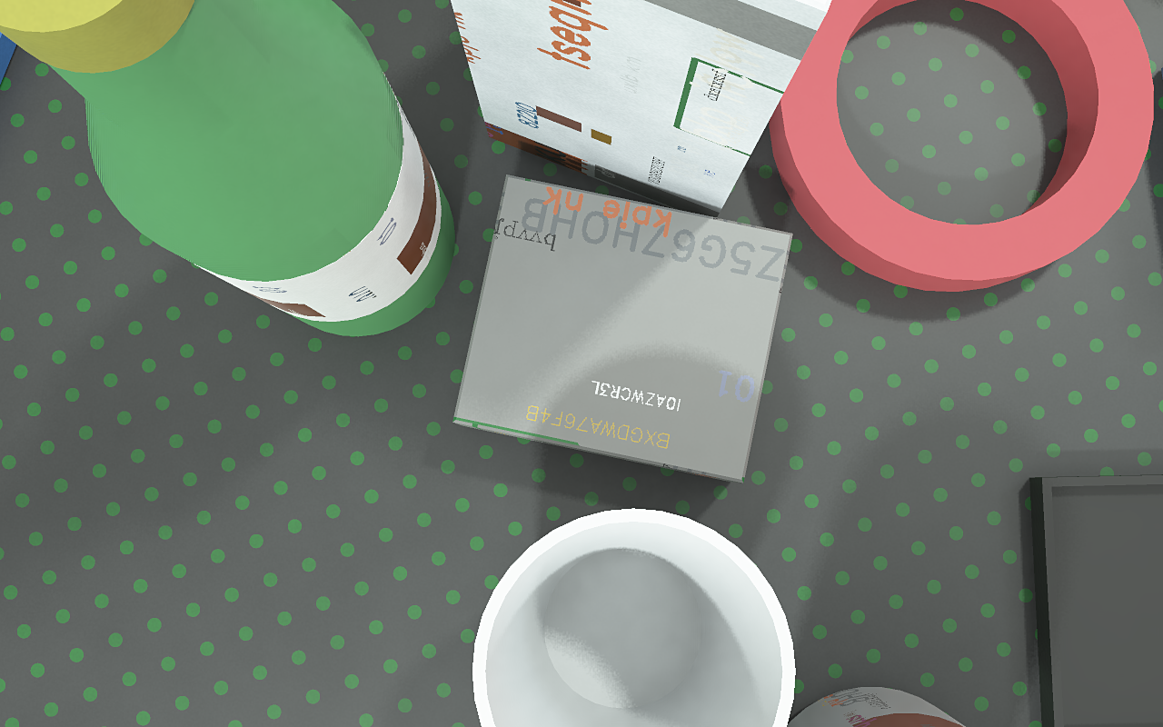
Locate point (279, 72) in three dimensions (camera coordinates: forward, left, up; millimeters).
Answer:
(222, 52, 50)

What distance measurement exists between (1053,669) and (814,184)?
0.156 meters

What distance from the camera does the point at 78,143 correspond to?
39.8 centimetres

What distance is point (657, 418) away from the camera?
1.182ft

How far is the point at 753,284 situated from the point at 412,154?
114 millimetres

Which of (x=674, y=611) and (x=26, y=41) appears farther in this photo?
(x=674, y=611)

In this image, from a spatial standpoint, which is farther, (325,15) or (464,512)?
(464,512)

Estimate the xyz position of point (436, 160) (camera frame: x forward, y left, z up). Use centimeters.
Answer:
(39.8, 4.4, 6.2)

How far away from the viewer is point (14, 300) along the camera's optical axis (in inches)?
15.52

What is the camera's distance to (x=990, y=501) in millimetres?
389

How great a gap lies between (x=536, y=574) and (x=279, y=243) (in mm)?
118

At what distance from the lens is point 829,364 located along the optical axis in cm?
39.3

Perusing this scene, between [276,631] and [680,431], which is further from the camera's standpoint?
[276,631]

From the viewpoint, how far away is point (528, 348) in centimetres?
36.2

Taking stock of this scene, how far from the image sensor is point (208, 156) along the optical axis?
0.729 ft

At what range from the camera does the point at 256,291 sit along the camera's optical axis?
0.298m
